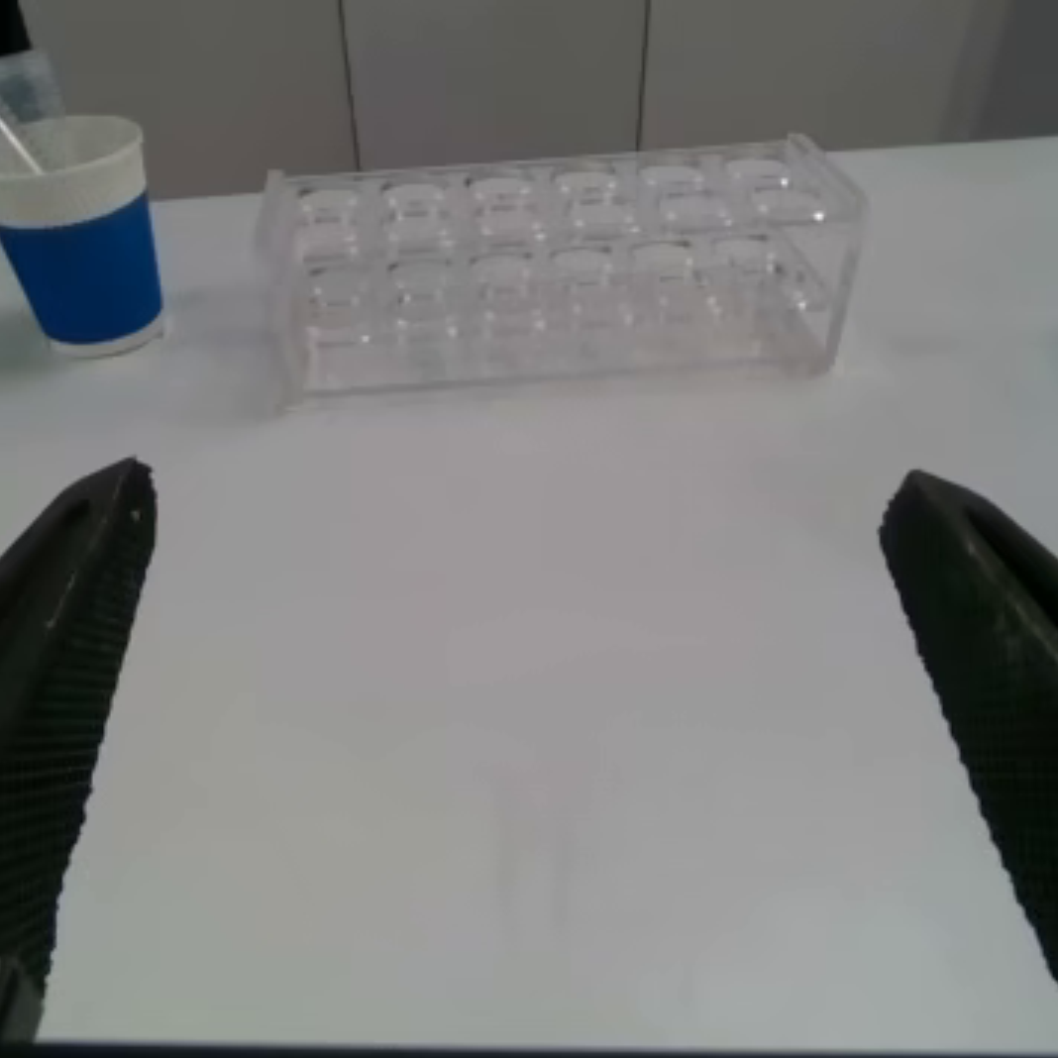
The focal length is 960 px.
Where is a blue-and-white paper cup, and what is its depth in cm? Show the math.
Pixel: (66, 212)
Edges: (48, 119), (78, 355)
Apparent span = √((78 - 48)² + (355 - 119)²) = 238 px
Real span ≈ 10.7 cm
Distance = focal length × real span / apparent span = 960 × 10.7 / 238 = 43.2 cm
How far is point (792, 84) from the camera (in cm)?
117.2
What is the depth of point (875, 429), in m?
0.38
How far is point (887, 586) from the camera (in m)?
0.31
